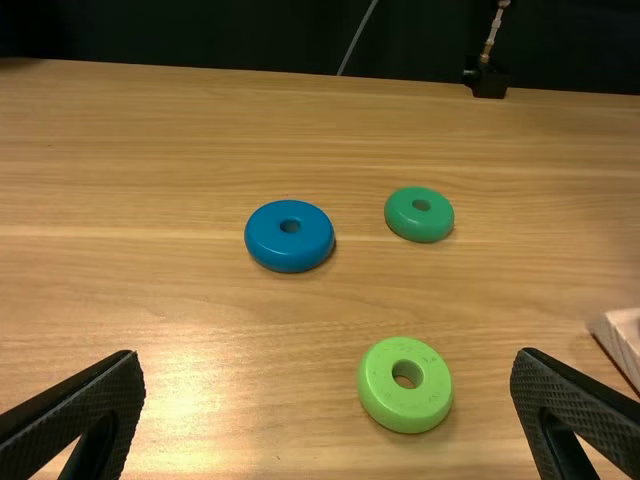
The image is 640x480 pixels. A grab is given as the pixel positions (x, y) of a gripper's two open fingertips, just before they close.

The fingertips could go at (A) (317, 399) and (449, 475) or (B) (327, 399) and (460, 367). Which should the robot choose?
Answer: B

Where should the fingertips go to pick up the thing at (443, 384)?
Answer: [[343, 358], [464, 425]]

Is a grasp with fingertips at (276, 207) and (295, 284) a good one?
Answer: Yes

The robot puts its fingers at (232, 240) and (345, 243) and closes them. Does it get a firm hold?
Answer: Yes

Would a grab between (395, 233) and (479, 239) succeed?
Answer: No

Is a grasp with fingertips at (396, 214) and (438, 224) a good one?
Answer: No

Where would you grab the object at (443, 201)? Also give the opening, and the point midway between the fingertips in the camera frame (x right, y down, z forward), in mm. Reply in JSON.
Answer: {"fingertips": [[372, 206], [464, 233]], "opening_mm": 79, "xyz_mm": [80, -16, 332]}

